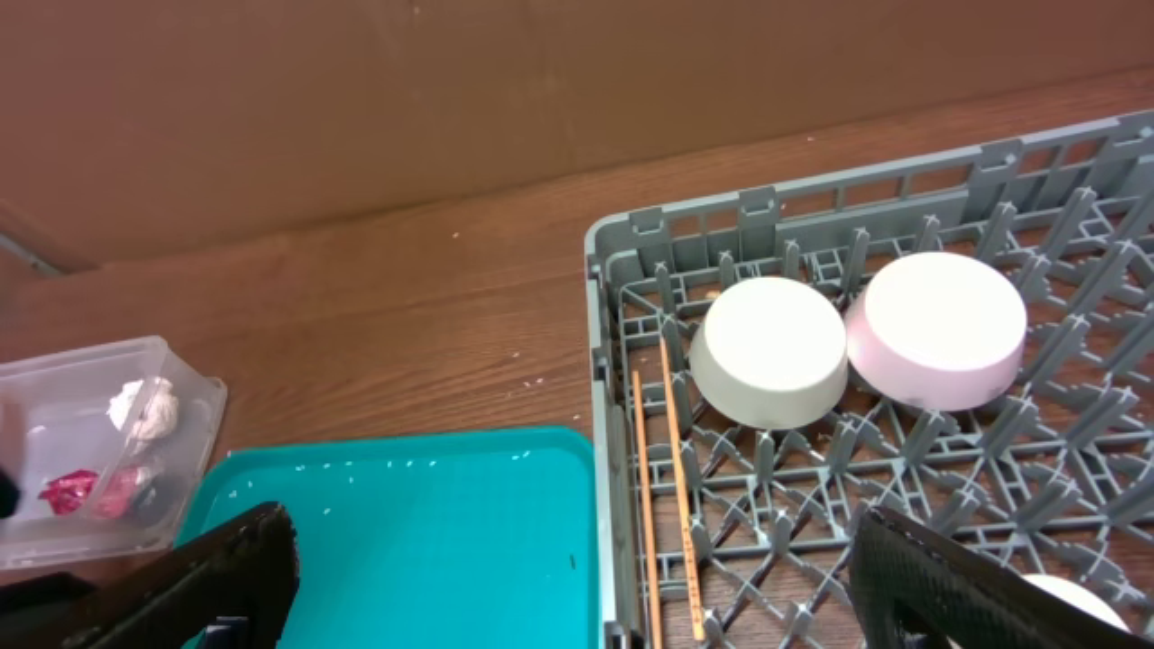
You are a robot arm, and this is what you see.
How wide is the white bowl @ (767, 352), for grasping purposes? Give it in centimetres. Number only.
10.8
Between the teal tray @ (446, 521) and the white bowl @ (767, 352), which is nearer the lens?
white bowl
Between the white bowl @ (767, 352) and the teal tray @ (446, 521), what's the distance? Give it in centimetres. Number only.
30.3
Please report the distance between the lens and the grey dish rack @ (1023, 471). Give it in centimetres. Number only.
39.9
